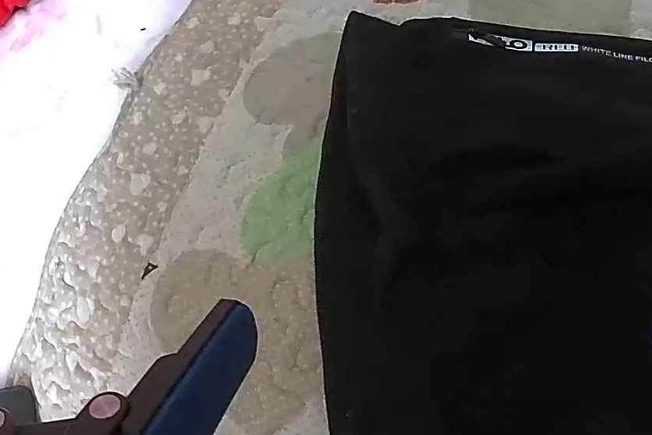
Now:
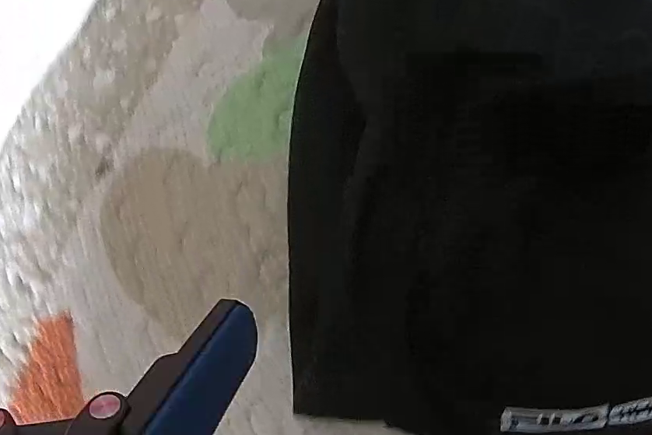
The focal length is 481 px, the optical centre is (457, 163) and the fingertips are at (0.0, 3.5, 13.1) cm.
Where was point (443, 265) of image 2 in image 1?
[456, 343]
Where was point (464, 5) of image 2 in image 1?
[462, 94]
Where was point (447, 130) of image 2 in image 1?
[453, 220]
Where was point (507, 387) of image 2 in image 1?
out of view
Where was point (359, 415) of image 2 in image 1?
out of view
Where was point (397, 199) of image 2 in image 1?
[412, 289]
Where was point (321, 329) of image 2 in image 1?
[353, 406]
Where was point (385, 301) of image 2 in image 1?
[406, 379]
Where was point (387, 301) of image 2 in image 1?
[408, 379]
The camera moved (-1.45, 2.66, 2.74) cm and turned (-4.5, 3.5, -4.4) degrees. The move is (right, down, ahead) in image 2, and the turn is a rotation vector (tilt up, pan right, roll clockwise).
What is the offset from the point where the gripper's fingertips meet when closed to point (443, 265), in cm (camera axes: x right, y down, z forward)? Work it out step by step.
Match in image 1: (456, 343)
Lens distortion: too large to triangulate
Depth ≈ 18.6 cm
Right of the camera = (x − centre x) × depth ÷ focal length = (443 − 457) × 18.6 ÷ 481 = -0.5 cm
Down from the camera = (y − centre y) × depth ÷ focal length = (265 − 163) × 18.6 ÷ 481 = 3.9 cm
From the fingertips = (right, down, depth) − fingertips = (-0.5, 3.9, 18.6) − (0.0, 3.5, 13.1) = (-0.5, 0.4, 5.5) cm
Is that point where the fingertips would close? no
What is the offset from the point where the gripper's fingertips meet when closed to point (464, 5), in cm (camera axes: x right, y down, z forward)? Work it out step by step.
Match in image 1: (462, 94)
Lens distortion: too large to triangulate
Depth ≈ 24.9 cm
Right of the camera ≈ 0.4 cm
Down from the camera ≈ -8.5 cm
From the fingertips = (right, down, depth) − fingertips = (0.4, -8.5, 24.9) − (0.0, 3.5, 13.1) = (0.4, -12.0, 11.8) cm
Is that point where the fingertips would close? no
